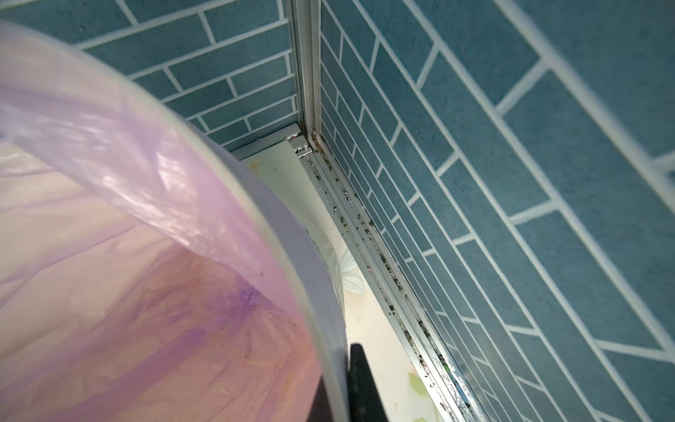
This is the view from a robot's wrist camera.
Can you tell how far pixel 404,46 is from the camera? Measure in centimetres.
The depth is 20.4 centimetres.
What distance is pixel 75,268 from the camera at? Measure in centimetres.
I'd say 14.8 centimetres.
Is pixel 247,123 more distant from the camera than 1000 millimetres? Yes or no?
no
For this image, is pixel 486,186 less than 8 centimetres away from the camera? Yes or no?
no
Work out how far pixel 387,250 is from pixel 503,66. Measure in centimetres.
35.9 centimetres or so.
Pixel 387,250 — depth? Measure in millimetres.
It's roughly 471 millimetres from the lens.
